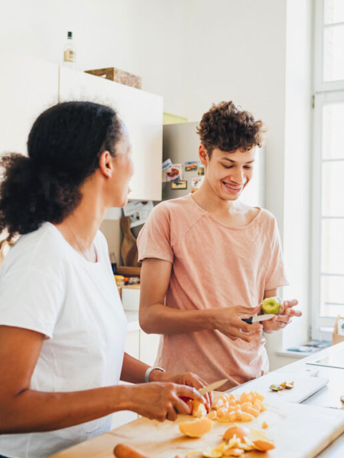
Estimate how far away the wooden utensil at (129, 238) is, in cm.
353.5
